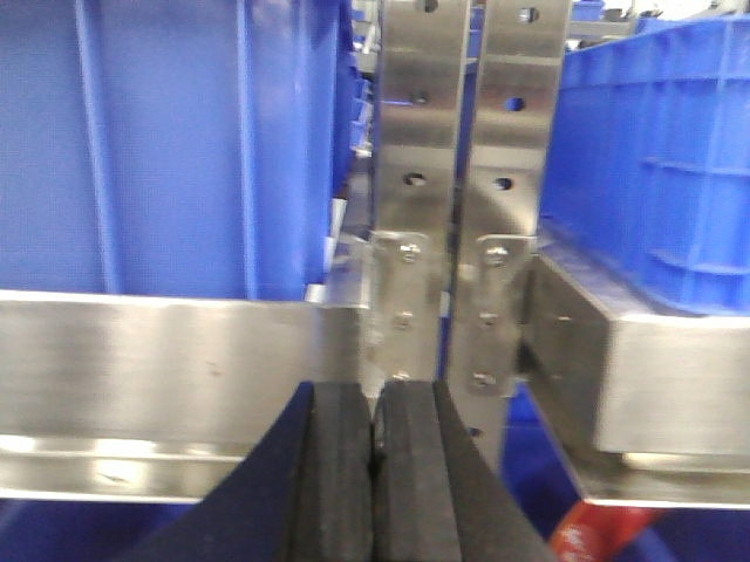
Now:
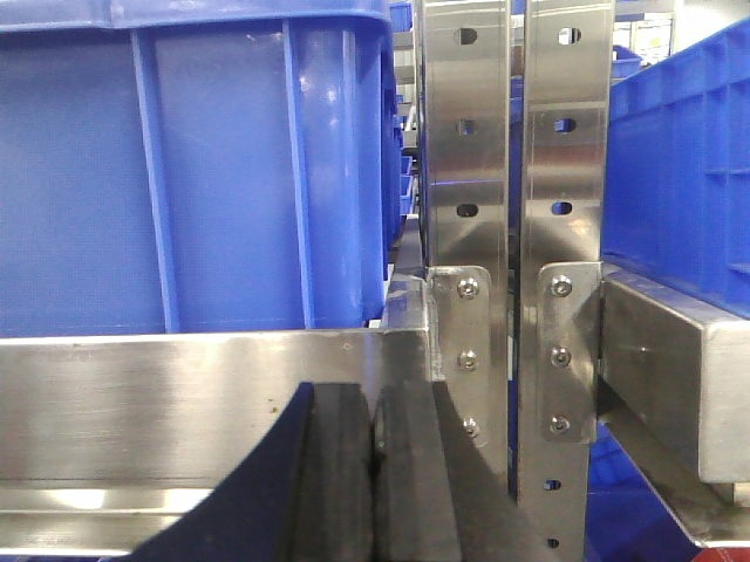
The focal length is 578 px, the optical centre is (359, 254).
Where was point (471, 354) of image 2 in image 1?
[408, 314]
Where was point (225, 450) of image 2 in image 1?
[163, 405]
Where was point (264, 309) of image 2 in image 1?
[207, 273]
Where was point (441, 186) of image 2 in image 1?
[390, 153]
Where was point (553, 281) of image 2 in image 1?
[489, 252]
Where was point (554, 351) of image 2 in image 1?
[485, 315]
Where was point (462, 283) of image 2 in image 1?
[404, 249]
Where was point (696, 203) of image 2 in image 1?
[628, 185]
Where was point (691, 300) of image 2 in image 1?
[610, 285]
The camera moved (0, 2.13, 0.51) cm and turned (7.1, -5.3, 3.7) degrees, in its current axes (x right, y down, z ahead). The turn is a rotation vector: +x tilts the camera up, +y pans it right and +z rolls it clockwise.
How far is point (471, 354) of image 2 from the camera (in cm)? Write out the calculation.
Same point in image 1: (408, 314)
Lens distortion: small
Corrected for the turn = (408, 314) rotated by (-7.1, 5.3, -3.7) degrees = (470, 384)
Shift in y = 384 - 354 = 30 px
Pixels from centre = 384 - 254 = 130 px
Depth = (focal length · move down - pixels from centre · move ahead) / shift = (578 · 2.13 - 130 · 0.51) / 30 = (1231.14 - 66.3) / 30 = 1164.84 / 30 = 38.8 cm
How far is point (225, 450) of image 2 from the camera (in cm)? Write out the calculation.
Same point in image 1: (163, 405)
Lens distortion: small
Corrected for the turn = (163, 405) rotated by (-7.1, 5.3, -3.7) degrees = (227, 490)
Shift in y = 490 - 450 = 40 px
Pixels from centre = 490 - 254 = 236 px
Depth = (focal length · move down - pixels from centre · move ahead) / shift = (578 · 2.13 - 236 · 0.51) / 40 = (1231.14 - 120.36) / 40 = 1110.78 / 40 = 27.8 cm
